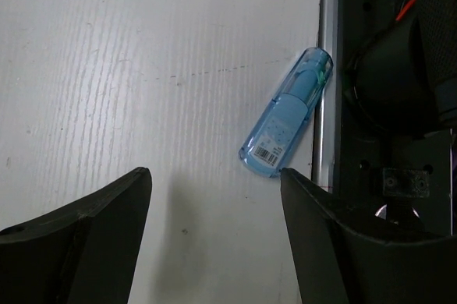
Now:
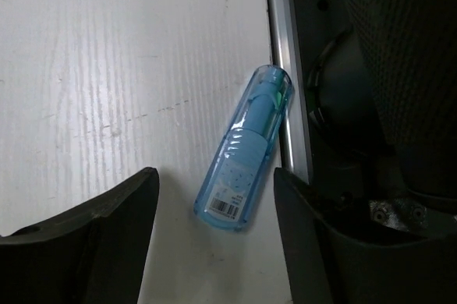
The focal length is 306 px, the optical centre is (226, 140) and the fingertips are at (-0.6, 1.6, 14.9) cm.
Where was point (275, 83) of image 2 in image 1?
[320, 62]
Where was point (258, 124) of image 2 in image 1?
[302, 92]
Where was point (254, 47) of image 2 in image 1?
[305, 32]
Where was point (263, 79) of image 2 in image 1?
[309, 58]
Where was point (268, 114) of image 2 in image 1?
[311, 86]
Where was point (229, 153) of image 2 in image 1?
[276, 112]
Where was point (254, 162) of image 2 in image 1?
[295, 123]
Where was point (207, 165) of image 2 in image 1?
[254, 121]
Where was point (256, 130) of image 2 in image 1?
[299, 97]
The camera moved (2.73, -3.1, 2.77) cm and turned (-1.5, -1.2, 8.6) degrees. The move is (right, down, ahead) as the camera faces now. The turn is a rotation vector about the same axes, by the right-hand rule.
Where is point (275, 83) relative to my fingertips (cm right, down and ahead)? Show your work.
Same point in image 1: (320, 62)
Lens distortion: small
Corrected for the turn = (320, 62) rotated by (1.5, 1.2, -8.6) degrees = (314, 39)
Parallax in y = 39 - 83 = -44 px
Pixels from centre = 39 - 140 = -101 px
Depth = (focal length * move down - pixels from centre * move ahead) / parallax = (306 * (-3.1) - (-101) * 2.77) / (-44) = (-948.6 - (-279.77)) / (-44) = -668.83 / (-44) = 15.2 cm
Right of the camera = (x - centre x) * depth / focal length = (275 - 226) * 15.2 / 306 = 2.4 cm
Down from the camera = (y - centre y) * depth / focal length = (83 - 140) * 15.2 / 306 = -2.8 cm
From the fingertips = (right, down, depth) - fingertips = (2.4, -2.8, 15.2) - (-0.6, 1.6, 14.9) = (3.0, -4.4, 0.3) cm
Would closing now pinch that exact spot? no
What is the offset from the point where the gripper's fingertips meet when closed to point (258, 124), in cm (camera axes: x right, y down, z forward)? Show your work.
Same point in image 1: (302, 92)
Lens distortion: small
Corrected for the turn = (302, 92) rotated by (1.5, 1.2, -8.6) degrees = (300, 72)
Parallax in y = 72 - 124 = -52 px
Pixels from centre = 72 - 140 = -68 px
Depth = (focal length * move down - pixels from centre * move ahead) / parallax = (306 * (-3.1) - (-68) * 2.77) / (-52) = (-948.6 - (-188.36)) / (-52) = -760.24 / (-52) = 14.6 cm
Right of the camera = (x - centre x) * depth / focal length = (258 - 226) * 14.6 / 306 = 1.5 cm
Down from the camera = (y - centre y) * depth / focal length = (124 - 140) * 14.6 / 306 = -0.8 cm
From the fingertips = (right, down, depth) - fingertips = (1.5, -0.8, 14.6) - (-0.6, 1.6, 14.9) = (2.1, -2.4, -0.3) cm
Would closing now pinch that exact spot? no
